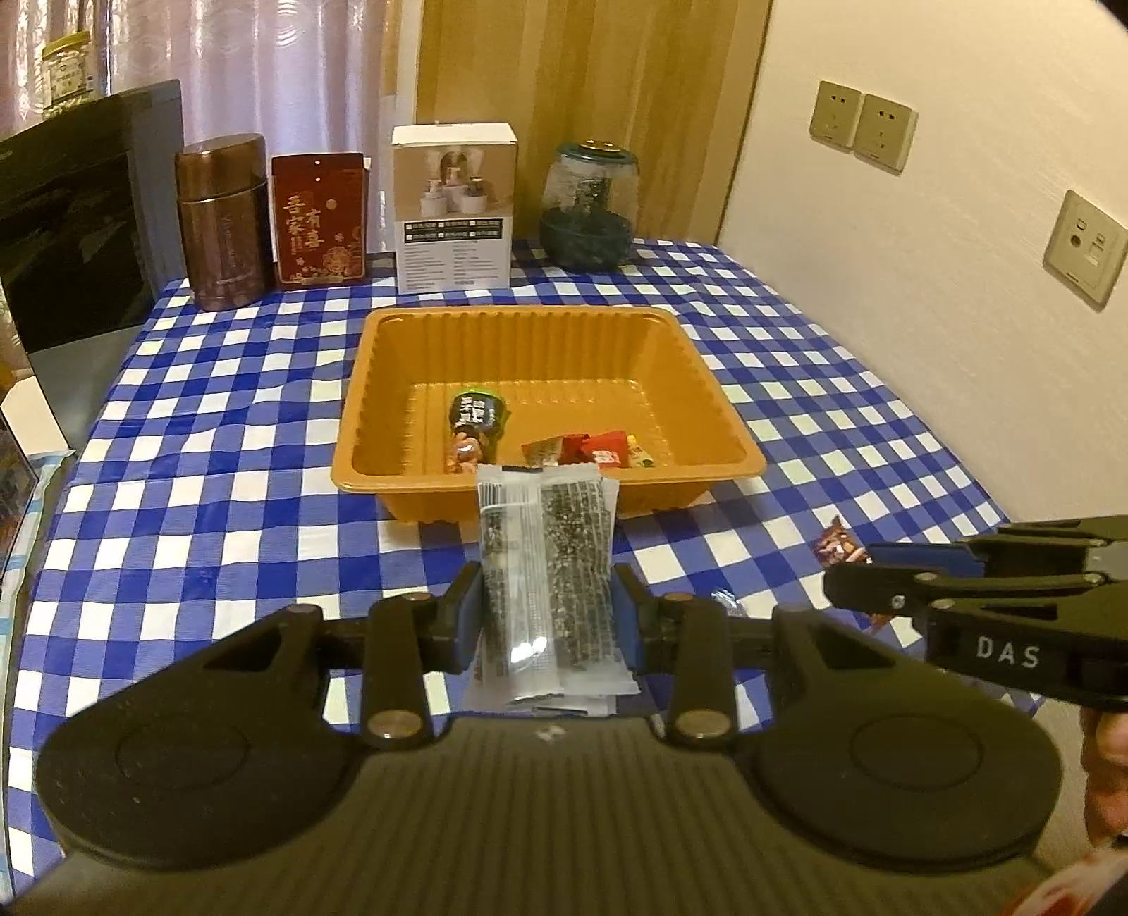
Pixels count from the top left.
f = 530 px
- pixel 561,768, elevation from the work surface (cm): 21.4
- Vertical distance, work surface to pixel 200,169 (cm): 17.3
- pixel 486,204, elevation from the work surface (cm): 10.3
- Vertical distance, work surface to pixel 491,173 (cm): 14.0
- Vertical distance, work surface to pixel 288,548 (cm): 0.0
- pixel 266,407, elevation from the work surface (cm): 0.0
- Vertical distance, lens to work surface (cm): 27.7
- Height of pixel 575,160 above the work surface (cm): 14.9
